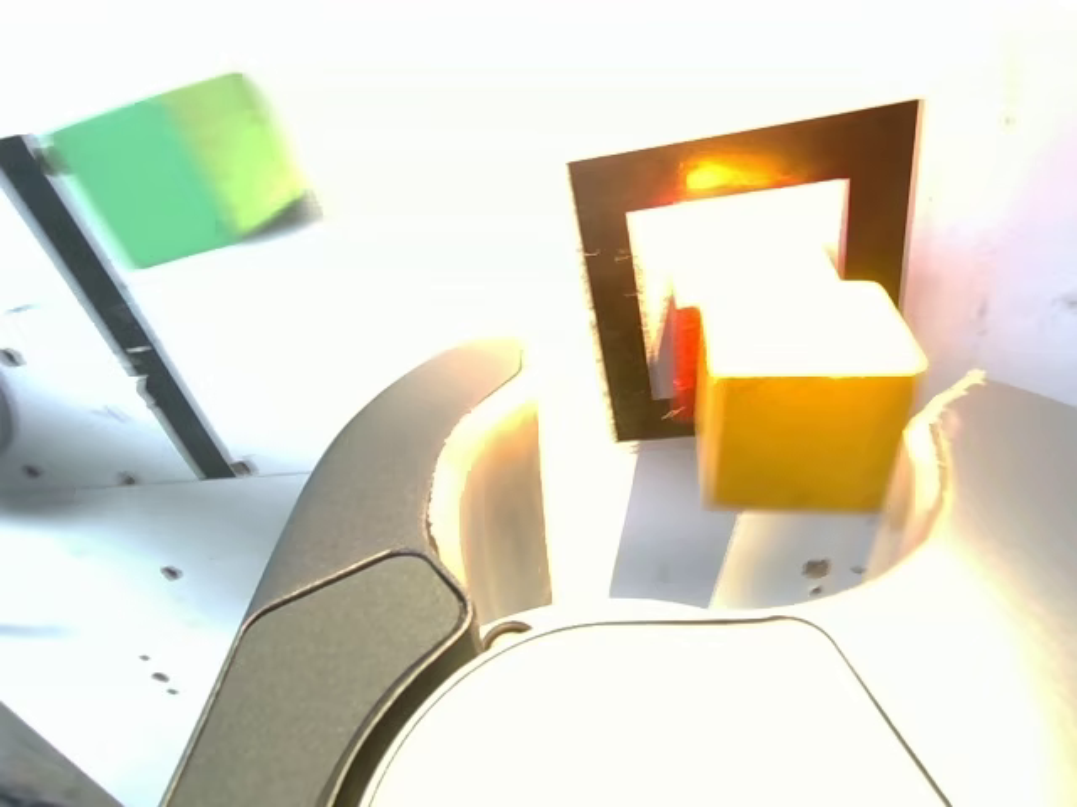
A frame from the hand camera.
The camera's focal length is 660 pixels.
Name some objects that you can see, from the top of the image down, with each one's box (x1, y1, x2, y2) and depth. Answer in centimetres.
1. green cube: [50, 74, 306, 267], 17.1 cm
2. black square frame: [569, 101, 922, 440], 18.0 cm

